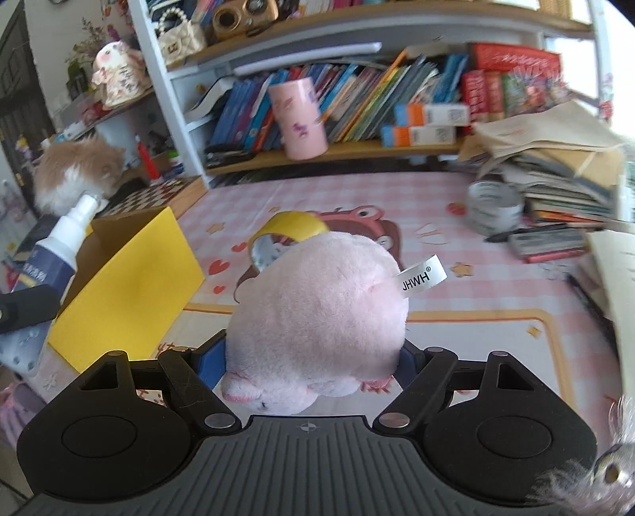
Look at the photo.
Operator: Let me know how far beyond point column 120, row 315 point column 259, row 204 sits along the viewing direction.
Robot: 284 mm
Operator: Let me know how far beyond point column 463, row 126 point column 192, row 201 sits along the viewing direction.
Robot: 152 mm
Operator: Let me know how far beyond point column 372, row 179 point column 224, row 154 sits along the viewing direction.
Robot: 156 mm
